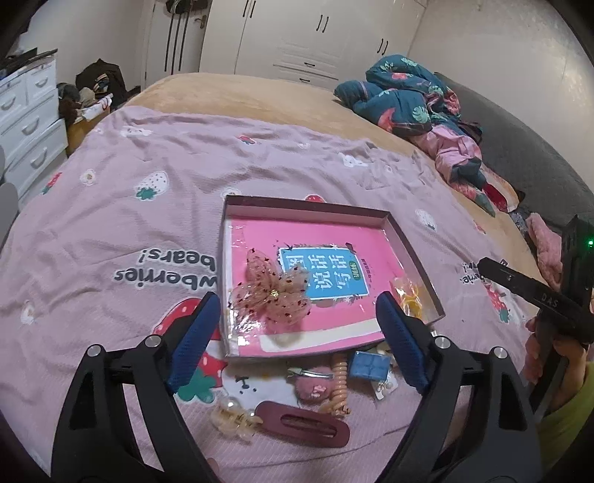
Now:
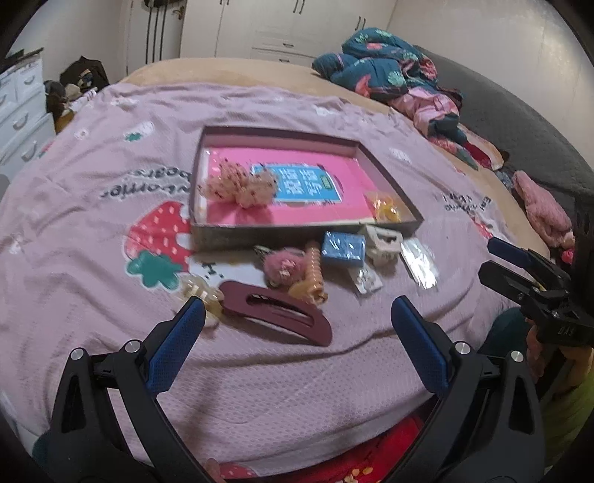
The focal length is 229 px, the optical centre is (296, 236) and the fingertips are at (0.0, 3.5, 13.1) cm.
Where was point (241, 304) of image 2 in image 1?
[276, 424]
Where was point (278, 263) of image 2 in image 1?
[310, 388]
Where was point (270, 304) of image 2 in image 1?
[301, 420]
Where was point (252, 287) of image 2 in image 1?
[286, 406]
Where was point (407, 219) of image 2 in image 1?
[430, 317]
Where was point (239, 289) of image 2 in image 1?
[274, 410]
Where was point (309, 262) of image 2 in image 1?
[337, 379]
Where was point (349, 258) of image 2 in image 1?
[374, 377]
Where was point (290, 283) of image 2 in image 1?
[319, 400]
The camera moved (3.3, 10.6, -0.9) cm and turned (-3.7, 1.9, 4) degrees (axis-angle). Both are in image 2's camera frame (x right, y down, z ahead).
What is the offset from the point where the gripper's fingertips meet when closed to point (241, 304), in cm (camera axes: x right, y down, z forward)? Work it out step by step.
Match in image 1: (276, 424)
Lens distortion: too large to triangulate
Estimated depth: about 17.3 cm
Right of the camera: about -4.4 cm
Down from the camera: about 5.4 cm
Offset = (right, down, depth) - fingertips = (-4.4, 5.4, 17.3) - (0.0, 3.5, 13.1) = (-4.4, 1.9, 4.2) cm
Between the fingers? no
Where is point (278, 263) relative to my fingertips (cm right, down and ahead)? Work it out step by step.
Match in image 1: (310, 388)
Lens distortion: too large to triangulate
Estimated depth: about 20.0 cm
Right of the camera = (x - centre x) * depth / focal length = (278 - 296) * 20.0 / 229 = -1.6 cm
Down from the camera = (y - centre y) * depth / focal length = (263 - 236) * 20.0 / 229 = 2.4 cm
Offset = (right, down, depth) - fingertips = (-1.6, 2.4, 20.0) - (0.0, 3.5, 13.1) = (-1.6, -1.1, 6.9) cm
Between the fingers? no
